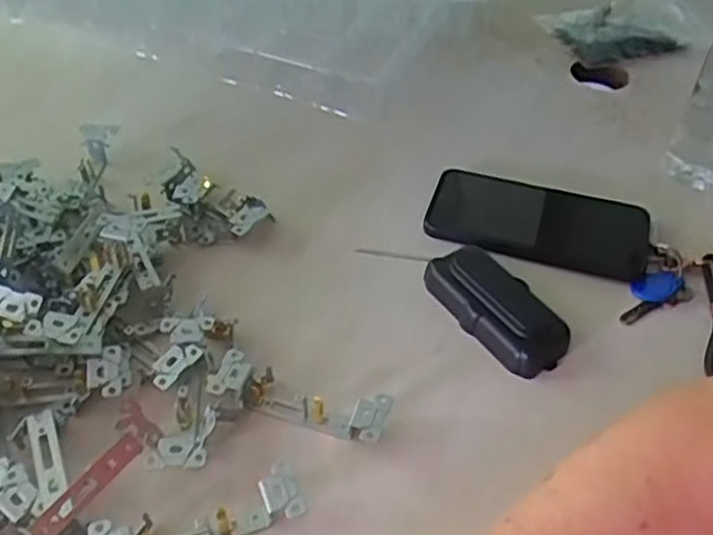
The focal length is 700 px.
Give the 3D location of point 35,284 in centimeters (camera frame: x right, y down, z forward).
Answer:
(-21.2, 1.1, 46.3)

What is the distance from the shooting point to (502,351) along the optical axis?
1.510 ft

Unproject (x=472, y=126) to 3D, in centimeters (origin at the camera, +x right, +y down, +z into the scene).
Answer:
(11.3, -13.8, 68.7)

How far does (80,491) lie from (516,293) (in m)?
0.30

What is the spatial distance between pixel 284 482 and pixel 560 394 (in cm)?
18.9

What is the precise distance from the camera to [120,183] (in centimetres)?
58.4

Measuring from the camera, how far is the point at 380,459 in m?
0.41

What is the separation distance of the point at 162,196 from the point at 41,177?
95mm

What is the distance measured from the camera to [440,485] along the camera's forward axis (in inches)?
15.74

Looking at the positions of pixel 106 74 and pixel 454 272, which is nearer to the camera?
pixel 454 272

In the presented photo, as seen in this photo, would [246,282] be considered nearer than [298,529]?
No

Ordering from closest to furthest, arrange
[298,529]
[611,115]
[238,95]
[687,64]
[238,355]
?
[298,529], [238,355], [238,95], [611,115], [687,64]

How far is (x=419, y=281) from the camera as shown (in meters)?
0.50

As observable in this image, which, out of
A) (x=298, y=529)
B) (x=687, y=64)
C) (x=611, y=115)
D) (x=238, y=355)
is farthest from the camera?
(x=687, y=64)

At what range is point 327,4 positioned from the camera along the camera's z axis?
54.3 cm

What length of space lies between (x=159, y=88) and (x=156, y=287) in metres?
0.21

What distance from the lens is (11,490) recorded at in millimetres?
363

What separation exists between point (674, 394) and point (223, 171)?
1.304 feet

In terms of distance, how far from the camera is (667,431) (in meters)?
0.34

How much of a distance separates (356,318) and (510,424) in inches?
4.97

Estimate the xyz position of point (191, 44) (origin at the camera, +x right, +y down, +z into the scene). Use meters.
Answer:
(-0.132, -0.178, 0.561)

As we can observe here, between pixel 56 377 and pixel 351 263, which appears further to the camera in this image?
pixel 351 263

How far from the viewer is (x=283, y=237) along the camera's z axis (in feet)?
1.76
